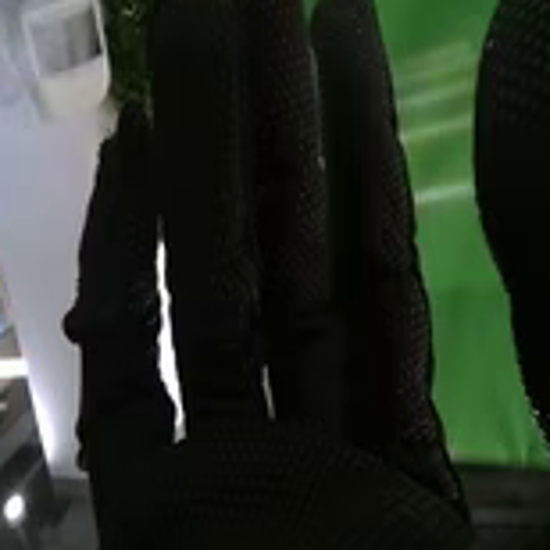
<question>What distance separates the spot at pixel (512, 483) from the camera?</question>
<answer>219.1cm</answer>
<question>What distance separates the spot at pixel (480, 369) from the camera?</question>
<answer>126.5cm</answer>
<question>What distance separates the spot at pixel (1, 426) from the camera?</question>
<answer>419.0cm</answer>
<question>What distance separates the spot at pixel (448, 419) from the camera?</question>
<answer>132.9cm</answer>
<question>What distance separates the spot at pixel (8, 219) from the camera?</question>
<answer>303.6cm</answer>
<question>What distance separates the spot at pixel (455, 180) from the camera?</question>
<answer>118.5cm</answer>
